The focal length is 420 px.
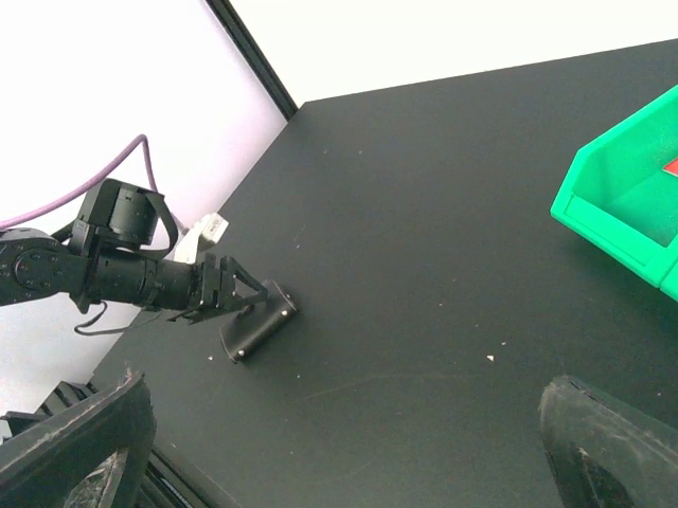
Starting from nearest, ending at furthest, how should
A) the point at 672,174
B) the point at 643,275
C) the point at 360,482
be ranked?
the point at 643,275 < the point at 360,482 < the point at 672,174

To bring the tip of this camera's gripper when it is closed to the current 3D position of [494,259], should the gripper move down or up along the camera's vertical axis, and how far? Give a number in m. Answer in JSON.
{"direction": "up", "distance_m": 0.029}

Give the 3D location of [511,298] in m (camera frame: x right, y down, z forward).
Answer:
(0.172, 0.043, 0.403)

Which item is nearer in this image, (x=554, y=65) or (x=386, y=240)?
(x=386, y=240)

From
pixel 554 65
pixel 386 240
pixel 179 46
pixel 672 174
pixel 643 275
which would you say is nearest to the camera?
pixel 643 275

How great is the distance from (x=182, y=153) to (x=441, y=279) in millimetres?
600

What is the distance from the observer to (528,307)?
389 millimetres

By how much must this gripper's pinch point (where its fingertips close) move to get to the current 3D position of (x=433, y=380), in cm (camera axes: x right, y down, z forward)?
(9.1, 8.5, 29.4)

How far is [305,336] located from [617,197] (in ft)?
1.199

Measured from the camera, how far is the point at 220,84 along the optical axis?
862 millimetres

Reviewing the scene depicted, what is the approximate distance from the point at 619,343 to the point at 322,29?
709 millimetres

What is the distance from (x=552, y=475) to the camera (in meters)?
0.300

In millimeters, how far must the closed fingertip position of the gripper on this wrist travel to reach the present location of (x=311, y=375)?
382

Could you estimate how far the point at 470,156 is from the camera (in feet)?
1.844

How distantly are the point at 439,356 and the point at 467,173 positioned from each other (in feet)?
0.856

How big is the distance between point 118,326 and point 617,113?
0.847 meters

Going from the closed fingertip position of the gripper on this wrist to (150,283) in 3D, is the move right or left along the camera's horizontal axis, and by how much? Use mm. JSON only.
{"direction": "left", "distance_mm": 193}

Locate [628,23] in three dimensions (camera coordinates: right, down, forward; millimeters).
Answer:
(380, -300, 531)

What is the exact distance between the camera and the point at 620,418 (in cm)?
7.0

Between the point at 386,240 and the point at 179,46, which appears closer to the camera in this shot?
the point at 386,240

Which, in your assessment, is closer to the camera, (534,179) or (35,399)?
(534,179)

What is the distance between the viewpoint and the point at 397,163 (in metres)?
0.634

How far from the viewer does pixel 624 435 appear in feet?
0.217

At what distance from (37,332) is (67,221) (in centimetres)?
18.9

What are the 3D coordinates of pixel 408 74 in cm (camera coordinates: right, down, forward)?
(13.6, -33.5, 76.4)

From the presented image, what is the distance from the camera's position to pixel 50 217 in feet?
2.196

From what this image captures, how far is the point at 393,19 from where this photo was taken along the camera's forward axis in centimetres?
68.6
